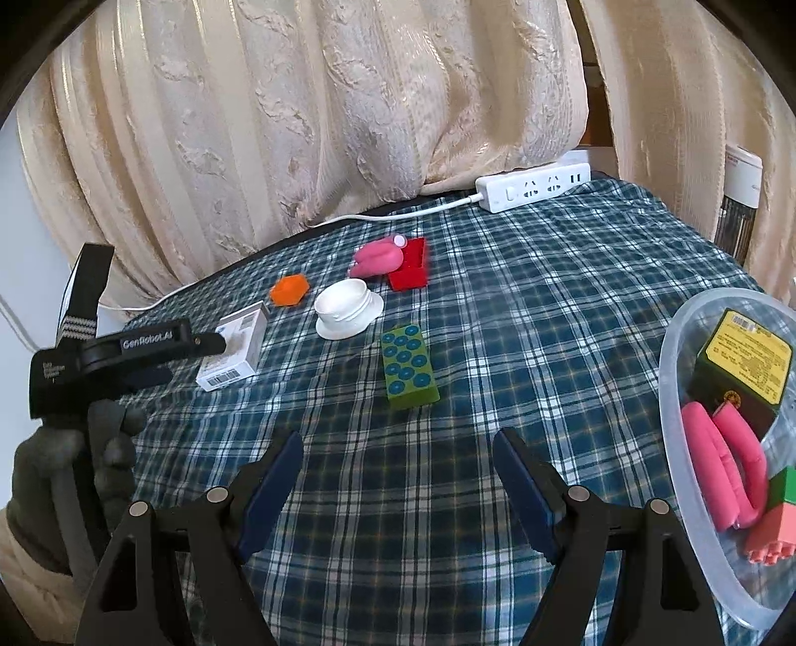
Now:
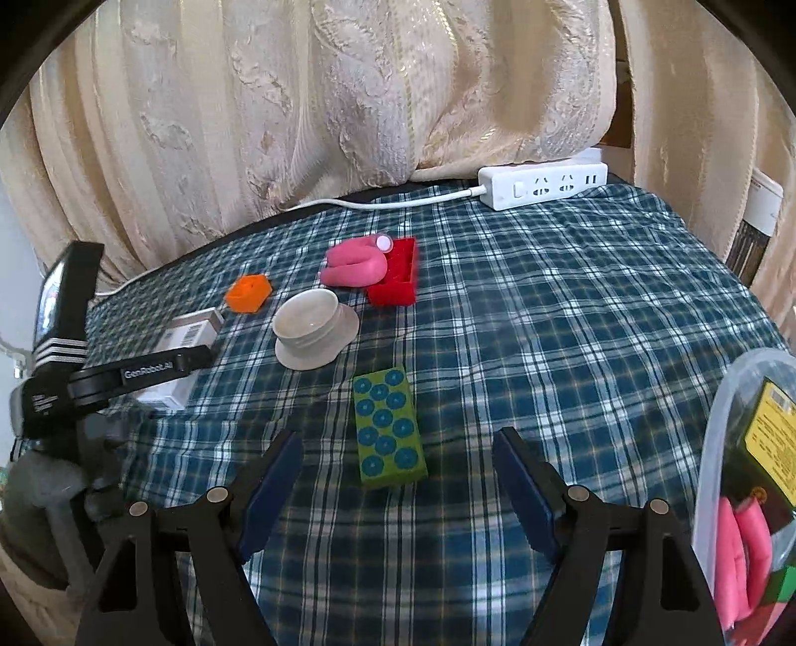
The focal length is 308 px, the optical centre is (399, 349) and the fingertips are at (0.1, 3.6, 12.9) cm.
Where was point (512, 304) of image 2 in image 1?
[503, 279]
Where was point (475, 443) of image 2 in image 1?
[475, 371]
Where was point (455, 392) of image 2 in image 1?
[459, 340]
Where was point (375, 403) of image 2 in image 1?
[398, 348]
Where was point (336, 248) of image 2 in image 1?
[361, 249]
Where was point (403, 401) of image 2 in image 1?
[419, 344]
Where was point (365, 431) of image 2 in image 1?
[391, 366]
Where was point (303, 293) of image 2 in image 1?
[337, 283]
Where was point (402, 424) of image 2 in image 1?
[418, 359]
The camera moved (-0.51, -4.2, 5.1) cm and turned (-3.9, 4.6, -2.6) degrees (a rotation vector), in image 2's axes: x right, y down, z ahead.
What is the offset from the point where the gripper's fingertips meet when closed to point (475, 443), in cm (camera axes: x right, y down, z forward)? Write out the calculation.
In image 1: (475, 371)
Lens distortion: small
Without the rotation = (475, 371) rotated by (3.9, -4.6, 2.6) degrees = (448, 353)
Disparity in y = 353 − 443 = -90 px
Pixels from centre = 353 − 349 = 4 px
Depth = (focal length × move down − pixels from centre × move ahead) ÷ disparity = (308 × (-4.2) − 4 × 5.1) ÷ (-90) = (-1293.6 − 20.4) ÷ (-90) = -1314 ÷ (-90) = 14.6 cm
Right of the camera ≈ 3.8 cm
Down from the camera ≈ 4.7 cm
From the fingertips = (right, down, depth) − fingertips = (3.8, 4.7, 14.6) − (0.1, 3.6, 12.9) = (3.7, 1.1, 1.7) cm
Is that point where the fingertips would close? maybe
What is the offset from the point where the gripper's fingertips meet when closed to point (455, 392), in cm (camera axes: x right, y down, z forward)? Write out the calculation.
In image 1: (459, 340)
Lens distortion: small
Without the rotation = (459, 340) rotated by (3.9, -4.6, 2.6) degrees = (435, 321)
Disparity in y = 321 − 392 = -71 px
Pixels from centre = 321 − 349 = -28 px
Depth = (focal length × move down − pixels from centre × move ahead) ÷ disparity = (308 × (-4.2) − (-28) × 5.1) ÷ (-71) = (-1293.6 − (-142.8)) ÷ (-71) = -1150.8 ÷ (-71) = 16.2 cm
Right of the camera = (x − centre x) × depth ÷ focal length = (455 − 399) × 16.2 ÷ 308 = 2.9 cm
Down from the camera = (y − centre y) × depth ÷ focal length = (392 − 349) × 16.2 ÷ 308 = 2.3 cm
From the fingertips = (right, down, depth) − fingertips = (2.9, 2.3, 16.2) − (0.1, 3.6, 12.9) = (2.8, -1.3, 3.3) cm
Is that point where the fingertips would close? no
